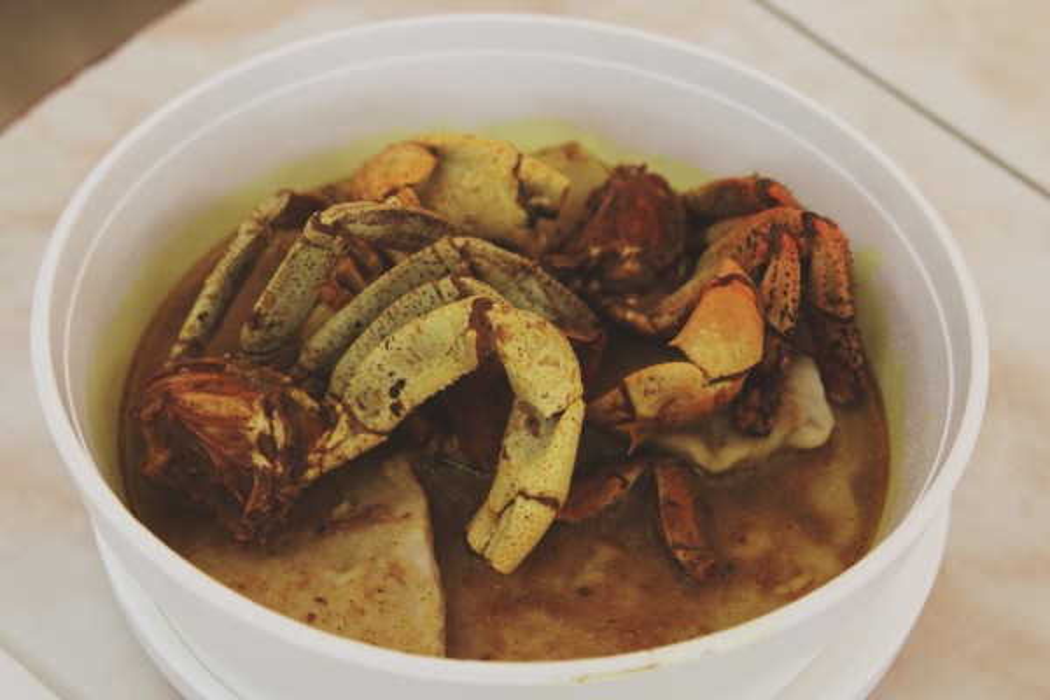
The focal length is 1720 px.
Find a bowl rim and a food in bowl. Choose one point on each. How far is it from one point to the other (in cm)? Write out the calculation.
Bowl rim: at (485, 671), depth ≈ 24.5 cm
Food in bowl: at (511, 403), depth ≈ 31.1 cm
Difference across the image ≈ 3.6 cm
Depth difference = 31.1 − 24.5 = 6.6 cm
Total distance = √(difference across the image² + depth difference²) = √(3.6² + 6.6²) = 7.5 cm
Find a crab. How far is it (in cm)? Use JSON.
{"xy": [370, 371], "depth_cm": 29.7}
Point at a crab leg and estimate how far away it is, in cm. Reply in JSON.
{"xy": [436, 268], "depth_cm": 30.5}
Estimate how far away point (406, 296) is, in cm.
30.0
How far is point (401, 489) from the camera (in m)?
0.307
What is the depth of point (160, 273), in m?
0.339
